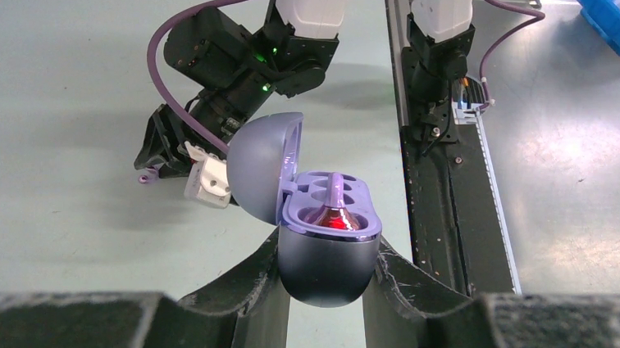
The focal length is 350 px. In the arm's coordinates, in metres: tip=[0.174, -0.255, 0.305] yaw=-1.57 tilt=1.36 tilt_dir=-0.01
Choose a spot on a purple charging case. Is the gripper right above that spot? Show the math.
Purple charging case: pixel (326, 256)
Going straight down, the gripper lands at: (329, 233)
Gap right in the image ≈ -0.002 m
Gap up in the image ≈ -0.028 m
Image right, in the arm's axes = (cos(yaw), sin(yaw)) = (cos(-1.57), sin(-1.57)) = (0.001, -1.000)
Image up, in the arm's axes = (-sin(yaw), cos(yaw)) = (1.000, 0.001)
Move = gap right × image right + gap up × image up = -0.002 × (0.001, -1.000) + (-0.028) × (1.000, 0.001) = (-0.028, 0.002) m
New position = tip + move = (0.174, -0.255) + (-0.028, 0.002) = (0.146, -0.253) m
Length of the move = √((-0.028)² + 0.002²) = 0.028 m
Lined up (within 0.02 m)? 0.028 ≥ 0.02, so no
